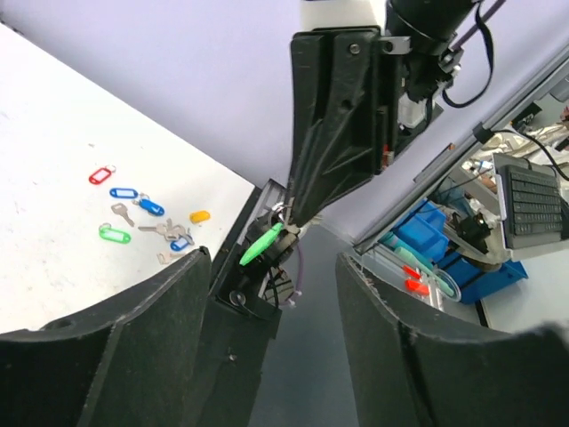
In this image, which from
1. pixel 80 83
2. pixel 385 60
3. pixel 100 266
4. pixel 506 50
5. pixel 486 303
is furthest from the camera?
pixel 486 303

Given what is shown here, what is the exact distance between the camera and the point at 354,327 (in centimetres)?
10.6

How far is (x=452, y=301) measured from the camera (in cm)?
96.2

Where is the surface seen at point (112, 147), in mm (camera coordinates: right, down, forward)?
(-342, -141, 697)

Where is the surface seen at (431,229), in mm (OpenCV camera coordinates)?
(462, 38, 1080)

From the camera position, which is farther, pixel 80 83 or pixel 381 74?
pixel 80 83

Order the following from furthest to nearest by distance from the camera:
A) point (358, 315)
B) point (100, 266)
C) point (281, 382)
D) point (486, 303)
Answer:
1. point (486, 303)
2. point (281, 382)
3. point (100, 266)
4. point (358, 315)

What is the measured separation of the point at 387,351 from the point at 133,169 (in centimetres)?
70.2

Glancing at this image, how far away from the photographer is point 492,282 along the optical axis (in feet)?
7.89

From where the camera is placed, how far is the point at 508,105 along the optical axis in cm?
64.9

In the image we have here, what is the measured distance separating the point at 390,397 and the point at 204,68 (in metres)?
0.82

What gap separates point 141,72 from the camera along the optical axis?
80.9 cm

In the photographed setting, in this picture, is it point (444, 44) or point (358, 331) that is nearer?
point (358, 331)

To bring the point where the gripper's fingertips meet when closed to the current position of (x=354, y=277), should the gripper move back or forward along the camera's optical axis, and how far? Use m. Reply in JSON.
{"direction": "back", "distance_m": 0.040}

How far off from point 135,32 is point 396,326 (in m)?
0.88

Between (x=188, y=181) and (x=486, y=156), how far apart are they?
0.63 metres

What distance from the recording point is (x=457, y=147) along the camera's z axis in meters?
0.72

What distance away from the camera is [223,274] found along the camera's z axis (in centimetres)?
63.2

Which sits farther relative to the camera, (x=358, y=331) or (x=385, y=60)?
(x=385, y=60)

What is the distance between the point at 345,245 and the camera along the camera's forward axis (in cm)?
90.6

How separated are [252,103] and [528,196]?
23.24 inches

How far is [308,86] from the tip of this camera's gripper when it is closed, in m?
0.13

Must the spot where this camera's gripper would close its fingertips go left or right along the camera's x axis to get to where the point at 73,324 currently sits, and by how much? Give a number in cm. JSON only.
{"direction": "left", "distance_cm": 3.9}

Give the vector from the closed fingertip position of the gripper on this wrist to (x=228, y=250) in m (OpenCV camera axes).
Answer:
(-0.102, 0.047, 0.534)

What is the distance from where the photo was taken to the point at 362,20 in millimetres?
220

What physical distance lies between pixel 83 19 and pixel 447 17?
82.4cm

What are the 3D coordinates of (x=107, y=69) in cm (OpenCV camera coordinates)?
(-41.8, -35.1, 82.4)
